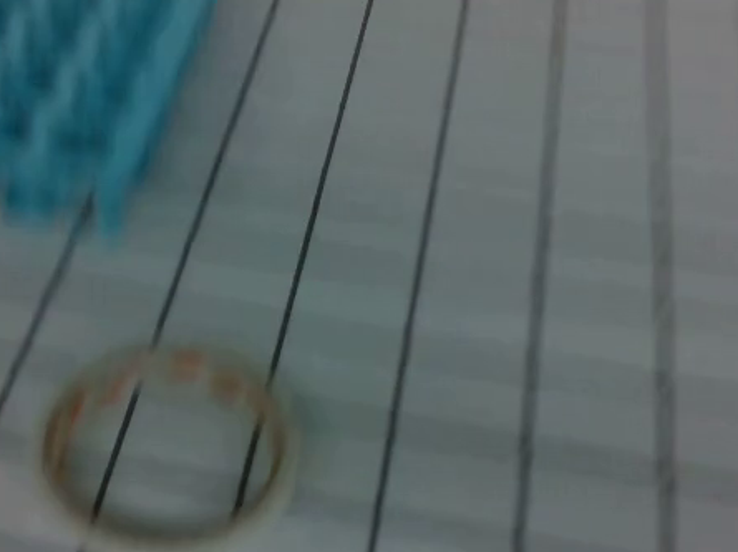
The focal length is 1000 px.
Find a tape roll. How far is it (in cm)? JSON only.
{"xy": [224, 378], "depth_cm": 37.4}
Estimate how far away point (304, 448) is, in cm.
37.2
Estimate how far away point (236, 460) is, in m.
0.37
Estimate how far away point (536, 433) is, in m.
0.38
